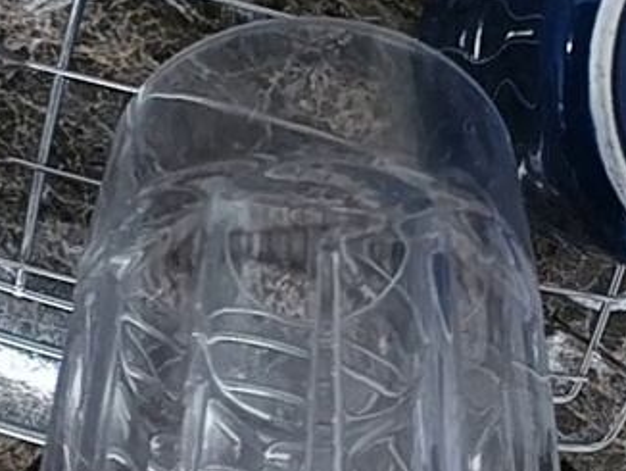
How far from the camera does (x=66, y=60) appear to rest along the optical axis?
0.199m

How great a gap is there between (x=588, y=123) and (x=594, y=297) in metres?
0.155

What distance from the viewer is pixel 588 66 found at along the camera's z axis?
105 millimetres

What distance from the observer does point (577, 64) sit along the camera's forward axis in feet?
0.351

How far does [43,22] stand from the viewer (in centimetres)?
19.5

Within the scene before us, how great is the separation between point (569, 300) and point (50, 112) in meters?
0.201

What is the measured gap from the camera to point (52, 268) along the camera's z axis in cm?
21.7

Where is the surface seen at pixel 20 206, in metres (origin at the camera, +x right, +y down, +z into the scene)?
(-0.100, -0.008, 0.210)

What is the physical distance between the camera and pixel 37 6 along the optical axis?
0.193 metres

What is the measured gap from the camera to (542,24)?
0.373 feet

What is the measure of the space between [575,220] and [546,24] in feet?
0.127

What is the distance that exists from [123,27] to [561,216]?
0.146 meters

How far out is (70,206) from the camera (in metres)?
0.212

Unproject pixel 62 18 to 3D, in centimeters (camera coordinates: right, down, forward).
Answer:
(-8.2, -6.9, 19.5)

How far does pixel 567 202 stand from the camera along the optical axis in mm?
122

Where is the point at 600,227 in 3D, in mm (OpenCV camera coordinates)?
(55, 0, 118)
